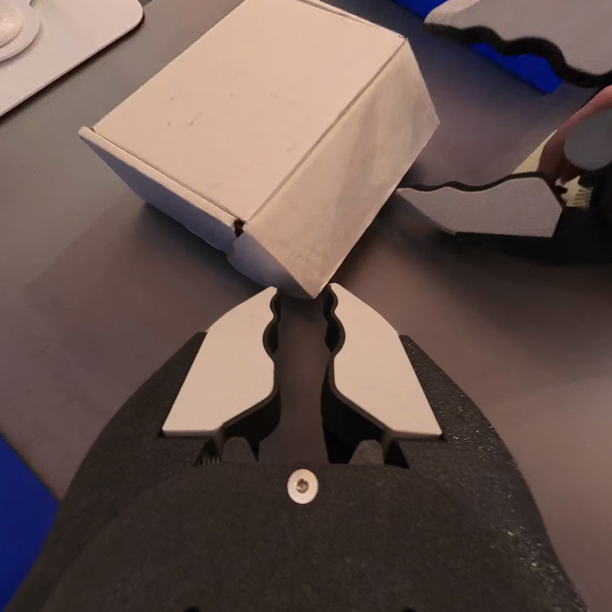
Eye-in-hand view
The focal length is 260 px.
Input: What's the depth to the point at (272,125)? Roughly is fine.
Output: It's roughly 13 cm from the lens.
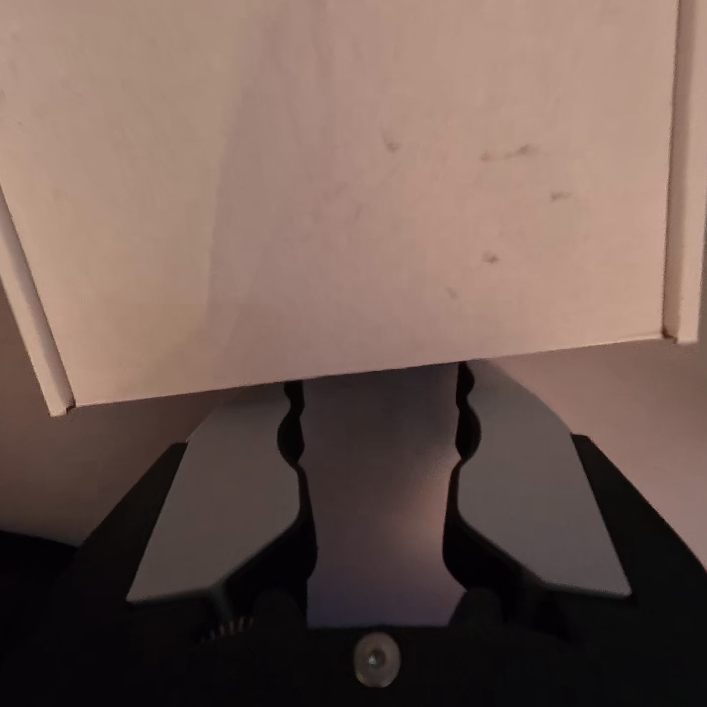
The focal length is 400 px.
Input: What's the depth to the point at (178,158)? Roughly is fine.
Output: It's roughly 9 cm from the lens.
